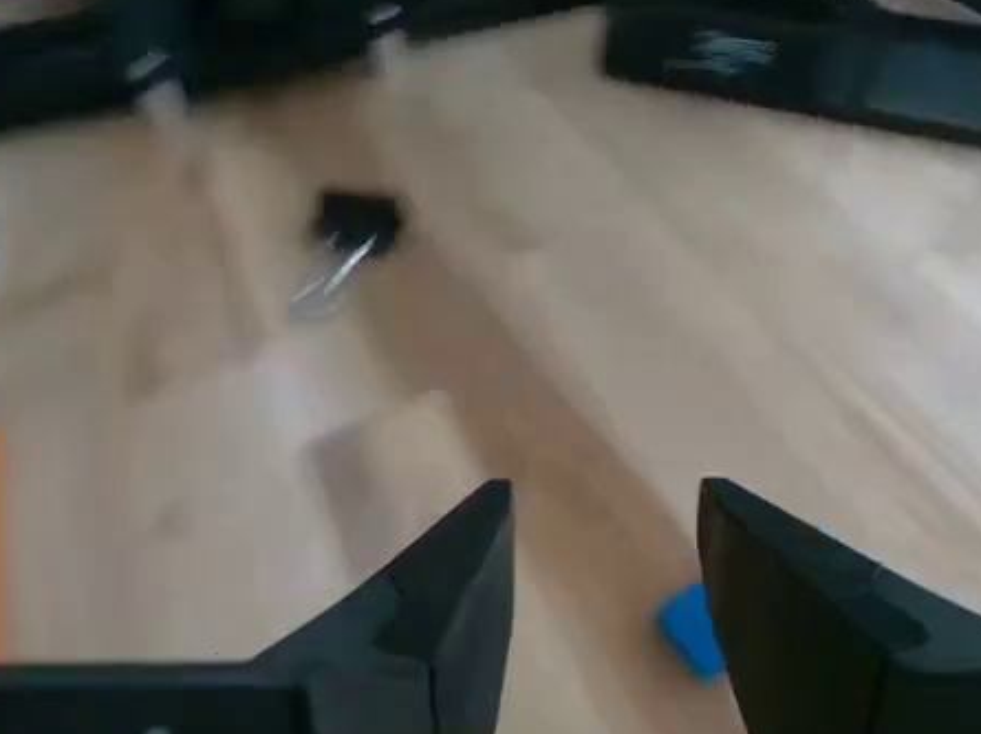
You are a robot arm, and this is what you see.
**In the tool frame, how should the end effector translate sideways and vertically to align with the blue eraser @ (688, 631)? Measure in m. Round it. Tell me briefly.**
You'd move 0.02m right and 0.06m down.

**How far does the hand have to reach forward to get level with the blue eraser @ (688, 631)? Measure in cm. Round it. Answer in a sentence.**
To be level with the blue eraser @ (688, 631), the gripper must still advance 4cm.

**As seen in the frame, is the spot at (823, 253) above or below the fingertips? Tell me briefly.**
The spot at (823, 253) appears above the fingertips in the frame.

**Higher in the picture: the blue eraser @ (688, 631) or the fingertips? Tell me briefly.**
In the picture, the fingertips appear higher than the blue eraser @ (688, 631).

